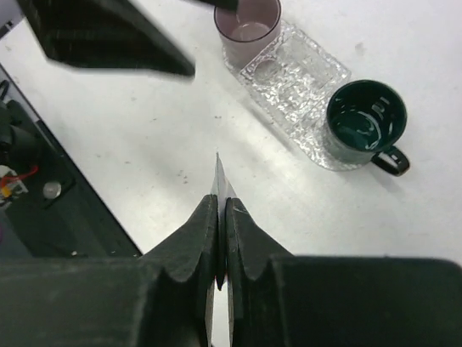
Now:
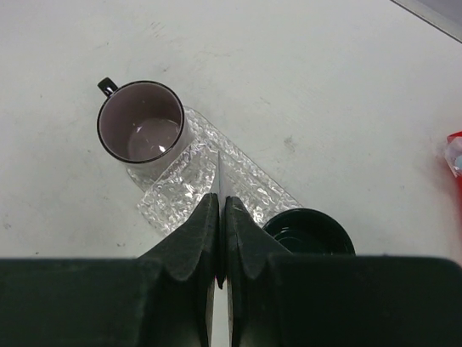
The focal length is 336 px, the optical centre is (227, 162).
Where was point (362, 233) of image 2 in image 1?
[413, 122]
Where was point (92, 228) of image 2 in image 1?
[196, 103]
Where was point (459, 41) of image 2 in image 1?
out of view
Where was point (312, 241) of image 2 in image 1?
[371, 121]
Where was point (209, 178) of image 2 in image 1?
[290, 71]
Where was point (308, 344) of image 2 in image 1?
on the gripper
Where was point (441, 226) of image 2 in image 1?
out of view
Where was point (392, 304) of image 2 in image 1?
on the gripper
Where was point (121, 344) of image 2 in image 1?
on the gripper
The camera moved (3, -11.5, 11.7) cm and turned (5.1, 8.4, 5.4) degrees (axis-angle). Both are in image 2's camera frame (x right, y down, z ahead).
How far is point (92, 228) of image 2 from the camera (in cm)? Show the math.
In image 1: (196, 103)
Lens distortion: small
Corrected for the turn = (196, 103) rotated by (-5.1, -8.4, -5.4) degrees = (142, 138)
Parallax in y = 138 - 228 = -90 px
Pixels from centre = 138 - 162 = -24 px
Depth = (focal length × move down - pixels from centre × move ahead) / parallax = (336 × (-11.5) - (-24) × 11.7) / (-90) = (-3864 - (-280.8)) / (-90) = -3583.2 / (-90) = 39.8 cm
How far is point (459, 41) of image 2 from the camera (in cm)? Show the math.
In image 1: out of view, so can't triangulate
Depth by eye ≈ 44.6 cm
